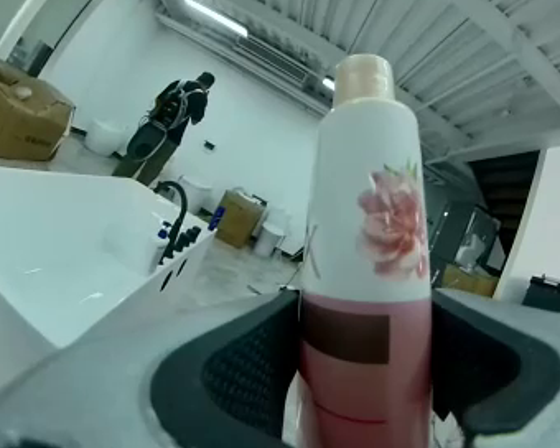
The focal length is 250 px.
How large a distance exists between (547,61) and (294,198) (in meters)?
4.064

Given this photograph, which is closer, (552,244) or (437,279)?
(552,244)

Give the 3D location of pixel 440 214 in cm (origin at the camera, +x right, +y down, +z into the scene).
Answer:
(304.4, -7.2, 414.1)

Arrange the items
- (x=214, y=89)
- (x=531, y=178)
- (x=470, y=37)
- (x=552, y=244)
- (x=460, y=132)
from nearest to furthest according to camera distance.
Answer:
1. (x=470, y=37)
2. (x=552, y=244)
3. (x=531, y=178)
4. (x=460, y=132)
5. (x=214, y=89)

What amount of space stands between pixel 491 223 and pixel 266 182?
365.4 centimetres

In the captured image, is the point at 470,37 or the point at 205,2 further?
the point at 205,2

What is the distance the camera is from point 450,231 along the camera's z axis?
2.845 metres

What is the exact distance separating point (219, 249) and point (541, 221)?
12.393ft

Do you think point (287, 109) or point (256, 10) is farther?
point (287, 109)

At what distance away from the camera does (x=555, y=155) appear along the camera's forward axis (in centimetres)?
148.7

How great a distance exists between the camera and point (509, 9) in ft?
2.676

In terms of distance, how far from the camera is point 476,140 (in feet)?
8.026

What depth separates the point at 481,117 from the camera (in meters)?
2.118

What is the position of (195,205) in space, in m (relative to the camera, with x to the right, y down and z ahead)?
(-1.293, -0.261, 3.938)

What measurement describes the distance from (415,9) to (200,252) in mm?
2568

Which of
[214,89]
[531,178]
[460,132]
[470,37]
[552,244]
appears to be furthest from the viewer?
[214,89]

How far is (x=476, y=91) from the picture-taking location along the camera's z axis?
1.801 meters

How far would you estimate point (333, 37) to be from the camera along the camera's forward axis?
2.416 meters

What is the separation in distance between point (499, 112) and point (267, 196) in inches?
148.89

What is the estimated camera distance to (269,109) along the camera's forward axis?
13.970ft

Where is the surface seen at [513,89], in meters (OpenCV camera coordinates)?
(2.161, -1.233, 1.435)

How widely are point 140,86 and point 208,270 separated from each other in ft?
12.456

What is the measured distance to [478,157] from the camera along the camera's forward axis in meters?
2.582
